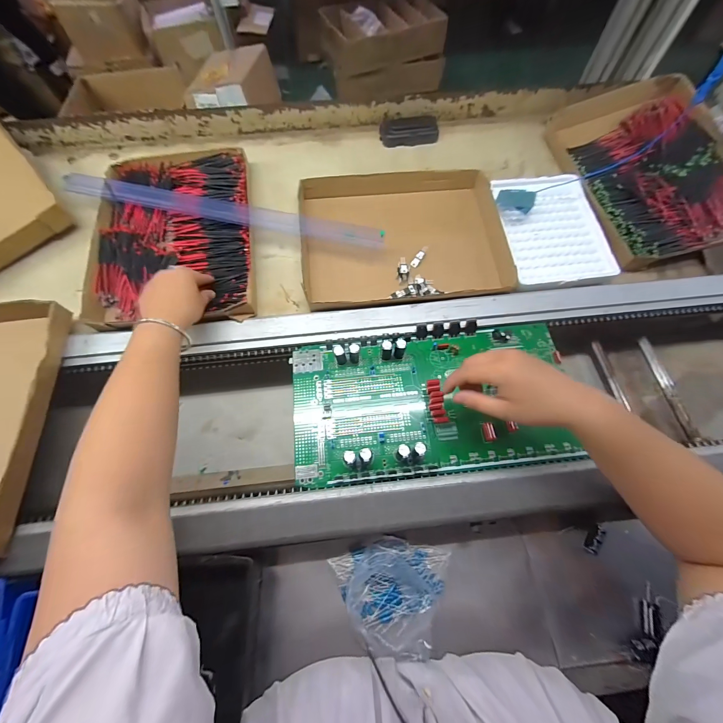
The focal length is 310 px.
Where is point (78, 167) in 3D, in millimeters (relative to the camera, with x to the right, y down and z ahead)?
(-518, -356, 574)

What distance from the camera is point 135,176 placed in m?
0.521

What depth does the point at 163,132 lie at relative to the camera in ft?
1.903

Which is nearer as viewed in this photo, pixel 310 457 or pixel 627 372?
pixel 310 457

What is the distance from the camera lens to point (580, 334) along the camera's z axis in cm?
53.3

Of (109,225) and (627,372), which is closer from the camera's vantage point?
(109,225)

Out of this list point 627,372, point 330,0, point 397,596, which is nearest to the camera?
point 397,596

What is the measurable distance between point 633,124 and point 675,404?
0.483 meters

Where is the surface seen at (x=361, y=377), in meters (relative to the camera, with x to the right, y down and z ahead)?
(0.000, 0.022, 0.423)

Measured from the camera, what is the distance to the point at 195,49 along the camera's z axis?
5.044ft

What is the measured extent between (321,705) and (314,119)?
79.0 centimetres

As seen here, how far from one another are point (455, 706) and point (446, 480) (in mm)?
178

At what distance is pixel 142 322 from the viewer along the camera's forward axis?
0.352m

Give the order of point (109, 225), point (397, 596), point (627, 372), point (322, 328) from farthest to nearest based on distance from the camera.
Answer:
point (627, 372), point (109, 225), point (322, 328), point (397, 596)

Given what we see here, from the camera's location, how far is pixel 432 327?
438 millimetres

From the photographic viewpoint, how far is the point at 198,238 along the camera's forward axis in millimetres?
499

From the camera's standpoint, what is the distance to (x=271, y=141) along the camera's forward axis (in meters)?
0.596

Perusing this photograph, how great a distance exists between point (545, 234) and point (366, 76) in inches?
85.98

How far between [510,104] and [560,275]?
0.371 m

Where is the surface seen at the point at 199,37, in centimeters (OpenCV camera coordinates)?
(-78.1, -156.0, 150.8)

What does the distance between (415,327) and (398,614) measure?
1.117 ft

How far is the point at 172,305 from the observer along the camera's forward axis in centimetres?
38.0

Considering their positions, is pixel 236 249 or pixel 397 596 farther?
pixel 236 249
